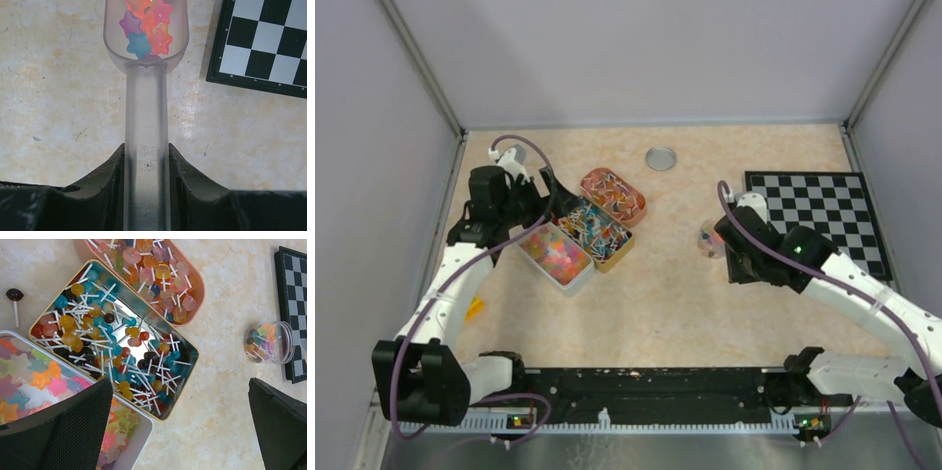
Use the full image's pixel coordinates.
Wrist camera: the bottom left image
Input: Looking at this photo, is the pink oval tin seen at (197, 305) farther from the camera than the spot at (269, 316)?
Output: no
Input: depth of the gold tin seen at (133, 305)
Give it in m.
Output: Roughly 0.32 meters from the viewpoint.
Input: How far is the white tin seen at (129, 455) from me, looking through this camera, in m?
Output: 0.29 meters.
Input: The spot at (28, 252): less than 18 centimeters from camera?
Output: no
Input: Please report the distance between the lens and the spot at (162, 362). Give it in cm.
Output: About 34 centimeters.
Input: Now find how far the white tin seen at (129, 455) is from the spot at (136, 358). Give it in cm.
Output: 12 centimeters or so.
